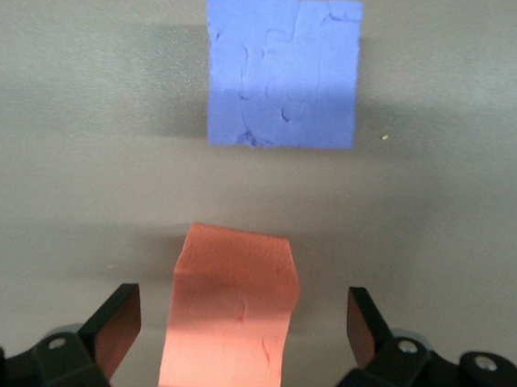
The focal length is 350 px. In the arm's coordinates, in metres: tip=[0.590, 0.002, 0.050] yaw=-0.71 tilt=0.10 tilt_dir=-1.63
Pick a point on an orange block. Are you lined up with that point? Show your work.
Orange block: pixel (235, 268)
Going straight down, the gripper lands at: (244, 305)
Error right in the image ≈ -0.003 m
Error up in the image ≈ 0.013 m
Image right, in the arm's axes = (cos(yaw), sin(yaw)) = (cos(-0.71), sin(-0.71)) = (0.758, -0.652)
Image up, in the arm's axes = (-sin(yaw), cos(yaw)) = (0.652, 0.758)
Move = error right × image right + error up × image up = -0.003 × (0.758, -0.652) + 0.013 × (0.652, 0.758) = (0.006, 0.012) m
Goal = tip + move = (0.590, 0.002) + (0.006, 0.012) = (0.596, 0.014) m
Distance to move = √(0.006² + 0.012²) = 0.013 m
Lined up (within 0.02 m)? 0.013 < 0.02, so yes
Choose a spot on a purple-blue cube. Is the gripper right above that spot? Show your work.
Purple-blue cube: pixel (284, 71)
Going straight down, the gripper lands at: (244, 305)
Error right in the image ≈ 0.020 m
Error up in the image ≈ 0.106 m
Image right, in the arm's axes = (cos(yaw), sin(yaw)) = (cos(-0.71), sin(-0.71)) = (0.758, -0.652)
Image up, in the arm's axes = (-sin(yaw), cos(yaw)) = (0.652, 0.758)
Move = error right × image right + error up × image up = 0.020 × (0.758, -0.652) + 0.106 × (0.652, 0.758) = (0.084, 0.067) m
Goal = tip + move = (0.590, 0.002) + (0.084, 0.067) = (0.674, 0.069) m
Distance to move = √(0.084² + 0.067²) = 0.107 m
Lined up (within 0.02 m)? 0.107 ≥ 0.02, so no
